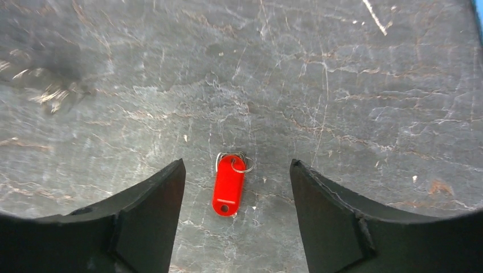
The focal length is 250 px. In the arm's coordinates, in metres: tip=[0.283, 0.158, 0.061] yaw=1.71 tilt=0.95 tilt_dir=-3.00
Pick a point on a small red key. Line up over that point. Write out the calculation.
Small red key: at (229, 184)
Where the gripper would land: (238, 162)
Error right in the image ~ -0.007 m
Error up in the image ~ -0.018 m
Image right, in the arm's axes = (cos(yaw), sin(yaw)) = (cos(1.71), sin(1.71)) = (-0.139, 0.990)
Image up, in the arm's axes = (-sin(yaw), cos(yaw)) = (-0.990, -0.139)
Move = error right * image right + error up * image up = -0.007 * (-0.139, 0.990) + (-0.018) * (-0.990, -0.139) = (0.019, -0.004) m
New position = tip + move = (0.283, 0.158) + (0.019, -0.004) = (0.302, 0.154) m
Distance to move = sqrt(0.019**2 + (-0.004)**2) = 0.019 m
Lined up already (within 0.02 m)? 0.019 < 0.02, so yes
